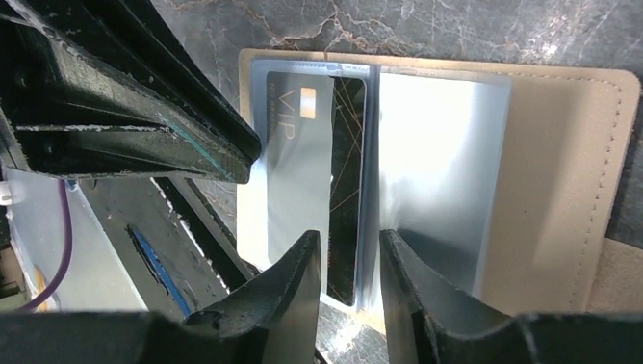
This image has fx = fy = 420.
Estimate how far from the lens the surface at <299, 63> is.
Approx. 16.6 cm.
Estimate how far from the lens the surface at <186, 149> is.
Approx. 17.5 cm.
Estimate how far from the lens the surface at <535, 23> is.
Approx. 10.4 cm.
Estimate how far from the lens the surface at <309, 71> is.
Approx. 16.1 cm.
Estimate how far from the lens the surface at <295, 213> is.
Approx. 17.8 cm.
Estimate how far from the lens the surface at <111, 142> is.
Approx. 18.0 cm.
